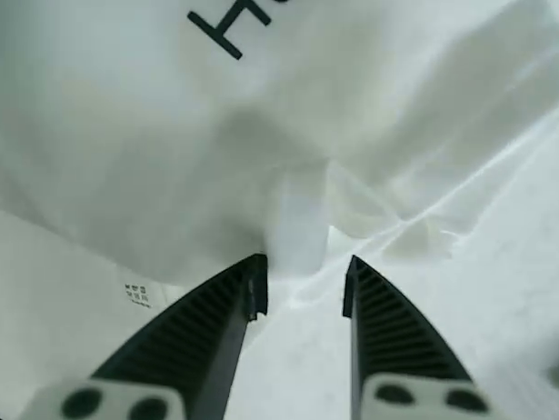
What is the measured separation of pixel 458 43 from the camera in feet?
0.425

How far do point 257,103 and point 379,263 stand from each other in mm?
80

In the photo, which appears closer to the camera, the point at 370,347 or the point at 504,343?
the point at 370,347

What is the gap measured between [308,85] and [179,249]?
0.083m

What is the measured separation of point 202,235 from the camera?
0.540 feet

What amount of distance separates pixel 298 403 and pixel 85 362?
0.114 metres

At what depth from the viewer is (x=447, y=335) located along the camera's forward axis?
18.8cm

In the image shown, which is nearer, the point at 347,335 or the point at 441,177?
the point at 441,177

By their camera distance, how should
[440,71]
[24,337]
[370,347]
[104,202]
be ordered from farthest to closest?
[24,337] → [104,202] → [440,71] → [370,347]

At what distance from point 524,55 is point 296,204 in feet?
0.292

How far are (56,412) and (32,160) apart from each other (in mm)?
114

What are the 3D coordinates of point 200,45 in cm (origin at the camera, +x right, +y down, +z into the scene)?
(-2.6, -5.4, 13.6)

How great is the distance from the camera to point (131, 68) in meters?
0.141

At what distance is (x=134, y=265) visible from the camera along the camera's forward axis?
0.589ft

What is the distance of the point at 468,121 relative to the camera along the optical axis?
14.1 cm

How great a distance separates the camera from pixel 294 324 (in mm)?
192

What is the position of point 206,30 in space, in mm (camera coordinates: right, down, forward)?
(-23, -58, 133)

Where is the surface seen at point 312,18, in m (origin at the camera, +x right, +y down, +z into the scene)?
(0.010, -0.060, 0.129)

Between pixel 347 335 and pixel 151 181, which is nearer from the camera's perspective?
pixel 151 181

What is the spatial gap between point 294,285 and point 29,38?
0.132 metres

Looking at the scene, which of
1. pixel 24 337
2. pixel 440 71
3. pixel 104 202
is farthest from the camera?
pixel 24 337

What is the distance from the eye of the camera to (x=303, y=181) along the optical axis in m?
0.149

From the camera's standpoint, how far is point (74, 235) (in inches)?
6.96
